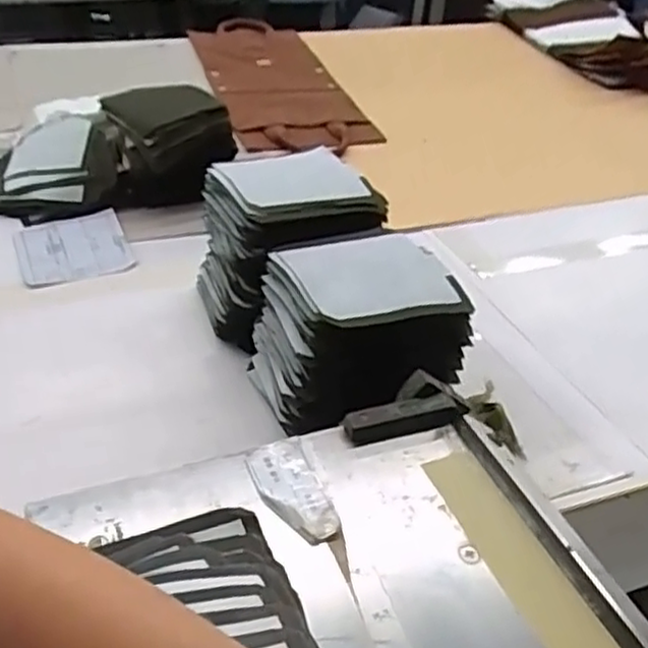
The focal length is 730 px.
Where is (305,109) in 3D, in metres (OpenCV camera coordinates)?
(-0.032, -0.371, 1.260)

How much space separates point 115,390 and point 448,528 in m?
0.409

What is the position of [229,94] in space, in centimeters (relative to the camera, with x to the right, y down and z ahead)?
(-15.8, -38.2, 120.7)

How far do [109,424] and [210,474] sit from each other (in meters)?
0.306

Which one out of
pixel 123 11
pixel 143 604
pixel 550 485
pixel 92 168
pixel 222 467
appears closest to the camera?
pixel 143 604

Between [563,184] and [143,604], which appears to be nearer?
[143,604]

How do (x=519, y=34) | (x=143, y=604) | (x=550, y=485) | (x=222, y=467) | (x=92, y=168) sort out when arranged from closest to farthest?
(x=143, y=604) → (x=222, y=467) → (x=550, y=485) → (x=92, y=168) → (x=519, y=34)

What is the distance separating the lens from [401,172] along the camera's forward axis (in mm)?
1253

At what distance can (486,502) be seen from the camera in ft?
1.516

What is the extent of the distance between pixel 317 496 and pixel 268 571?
67mm

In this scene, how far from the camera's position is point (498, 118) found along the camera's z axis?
4.280 ft

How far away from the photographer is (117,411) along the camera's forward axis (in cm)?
72.6

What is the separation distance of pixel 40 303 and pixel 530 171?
854mm

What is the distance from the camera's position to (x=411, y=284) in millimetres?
602

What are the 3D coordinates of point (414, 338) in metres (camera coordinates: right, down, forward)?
(0.074, 0.012, 0.601)

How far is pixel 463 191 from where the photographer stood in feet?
4.144

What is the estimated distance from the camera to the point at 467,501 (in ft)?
1.510

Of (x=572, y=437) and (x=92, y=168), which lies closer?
(x=572, y=437)

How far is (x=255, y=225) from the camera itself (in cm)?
65.7

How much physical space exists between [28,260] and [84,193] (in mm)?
124

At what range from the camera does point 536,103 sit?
1334 millimetres

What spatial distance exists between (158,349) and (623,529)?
18.69 inches
